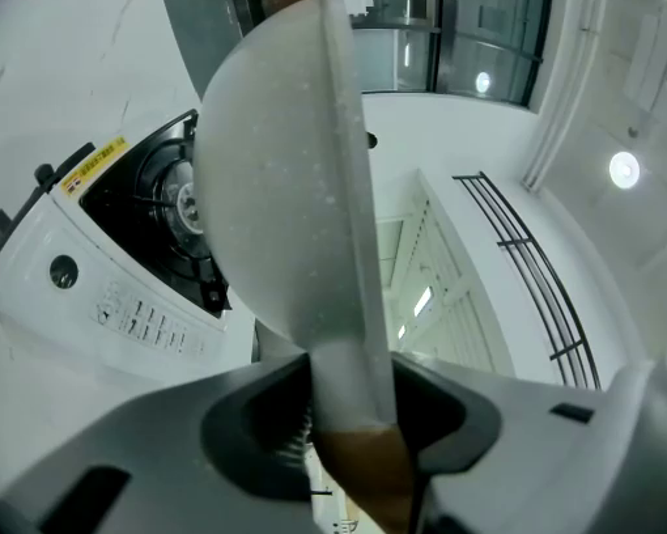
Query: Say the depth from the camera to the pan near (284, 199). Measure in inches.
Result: 4.1
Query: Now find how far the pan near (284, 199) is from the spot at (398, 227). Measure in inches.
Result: 169.3
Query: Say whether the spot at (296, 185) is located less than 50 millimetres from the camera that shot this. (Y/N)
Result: N
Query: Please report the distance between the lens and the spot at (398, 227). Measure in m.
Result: 4.075
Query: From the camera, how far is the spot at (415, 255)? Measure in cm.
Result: 439.8
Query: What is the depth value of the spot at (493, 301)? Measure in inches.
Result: 62.8
